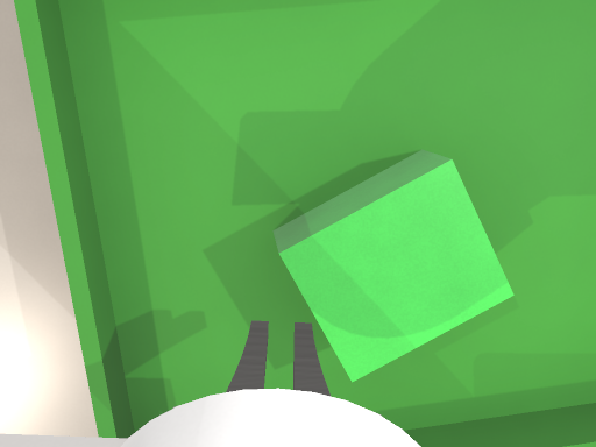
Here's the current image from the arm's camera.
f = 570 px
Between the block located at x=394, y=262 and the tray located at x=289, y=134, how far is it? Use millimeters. 55 mm
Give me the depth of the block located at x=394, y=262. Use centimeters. 17.5 cm
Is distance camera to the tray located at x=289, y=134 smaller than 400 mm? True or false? true
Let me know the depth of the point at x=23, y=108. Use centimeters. 18.3 cm
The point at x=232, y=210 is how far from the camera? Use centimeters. 19.4 cm
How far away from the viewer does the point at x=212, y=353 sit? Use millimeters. 205 mm
